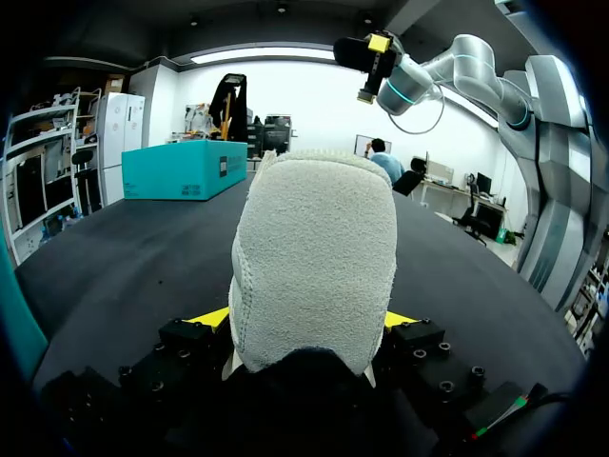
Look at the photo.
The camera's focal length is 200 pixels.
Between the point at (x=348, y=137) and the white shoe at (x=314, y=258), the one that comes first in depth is the white shoe at (x=314, y=258).
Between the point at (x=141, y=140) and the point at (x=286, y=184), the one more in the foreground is the point at (x=286, y=184).
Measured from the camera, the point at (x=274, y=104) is 2.66 m away.
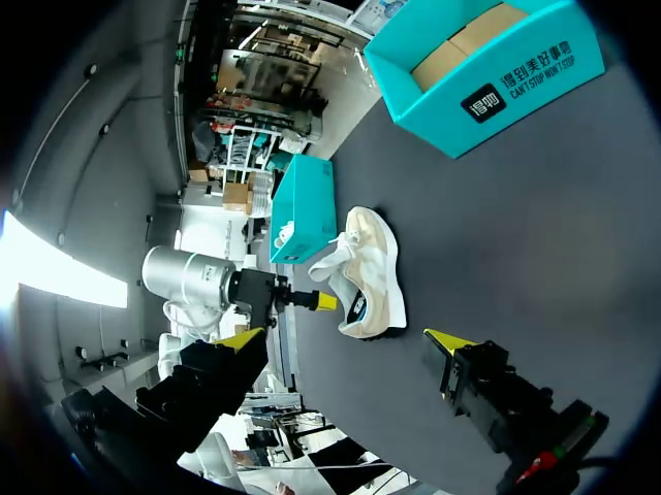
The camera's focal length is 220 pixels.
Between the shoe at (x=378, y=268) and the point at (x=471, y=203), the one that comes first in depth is the point at (x=471, y=203).
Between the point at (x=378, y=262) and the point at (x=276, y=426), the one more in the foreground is the point at (x=378, y=262).
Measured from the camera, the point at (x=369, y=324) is 0.37 m away.
